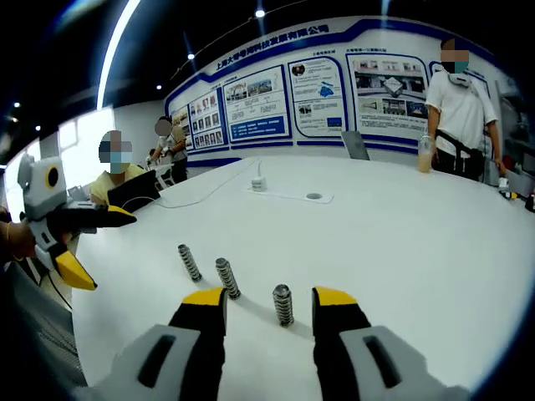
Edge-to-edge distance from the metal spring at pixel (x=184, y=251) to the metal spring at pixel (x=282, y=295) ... 5 inches
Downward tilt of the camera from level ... 22°
